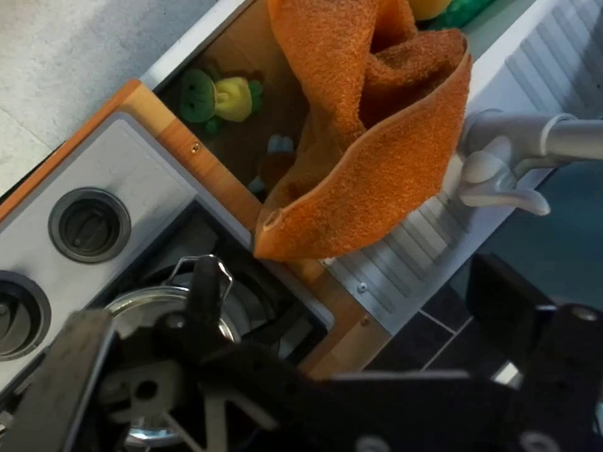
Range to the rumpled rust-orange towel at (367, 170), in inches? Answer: Its depth is about 10.4 inches.
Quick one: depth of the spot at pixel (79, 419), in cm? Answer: Close to 7.9 centimeters.
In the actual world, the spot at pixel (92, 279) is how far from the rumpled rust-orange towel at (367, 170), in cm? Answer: Straight line: 18.8 centimeters.
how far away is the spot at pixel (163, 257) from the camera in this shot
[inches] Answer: 12.0 inches, roughly.
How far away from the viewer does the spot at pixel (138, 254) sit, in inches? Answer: 11.8 inches from the camera.
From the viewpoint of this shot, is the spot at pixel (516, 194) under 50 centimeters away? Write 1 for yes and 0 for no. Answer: 1
